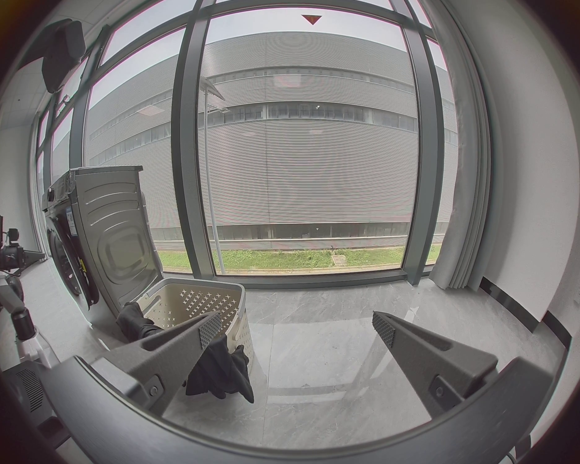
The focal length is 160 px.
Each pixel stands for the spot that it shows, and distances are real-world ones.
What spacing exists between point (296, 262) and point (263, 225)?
0.332 metres

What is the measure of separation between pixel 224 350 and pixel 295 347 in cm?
43.5

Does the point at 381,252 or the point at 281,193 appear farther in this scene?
the point at 381,252

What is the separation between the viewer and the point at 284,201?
0.930 metres

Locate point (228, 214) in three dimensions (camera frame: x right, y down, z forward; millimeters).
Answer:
(-378, -105, 953)

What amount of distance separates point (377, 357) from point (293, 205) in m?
0.881

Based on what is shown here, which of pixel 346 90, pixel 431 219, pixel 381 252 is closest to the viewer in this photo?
pixel 346 90

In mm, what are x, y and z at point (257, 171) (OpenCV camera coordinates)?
(-185, -344, 870)

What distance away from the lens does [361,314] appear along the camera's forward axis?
77.6 cm

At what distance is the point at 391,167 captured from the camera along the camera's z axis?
858mm

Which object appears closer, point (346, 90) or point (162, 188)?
point (346, 90)

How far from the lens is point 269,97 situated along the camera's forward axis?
2.373 feet

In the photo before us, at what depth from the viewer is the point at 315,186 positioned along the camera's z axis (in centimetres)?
90.2

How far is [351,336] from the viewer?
65.1 cm

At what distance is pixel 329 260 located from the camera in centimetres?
106.0

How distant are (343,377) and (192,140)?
1366 millimetres

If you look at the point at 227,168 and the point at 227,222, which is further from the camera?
the point at 227,222

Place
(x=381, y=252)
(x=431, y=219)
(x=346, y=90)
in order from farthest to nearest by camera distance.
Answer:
(x=381, y=252)
(x=431, y=219)
(x=346, y=90)

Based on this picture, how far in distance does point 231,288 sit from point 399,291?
1.046 metres

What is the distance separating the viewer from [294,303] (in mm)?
905

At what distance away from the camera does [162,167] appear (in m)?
0.835

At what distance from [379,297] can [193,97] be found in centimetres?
166.3

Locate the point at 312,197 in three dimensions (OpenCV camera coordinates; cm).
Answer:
(13.2, -20.3, 92.1)
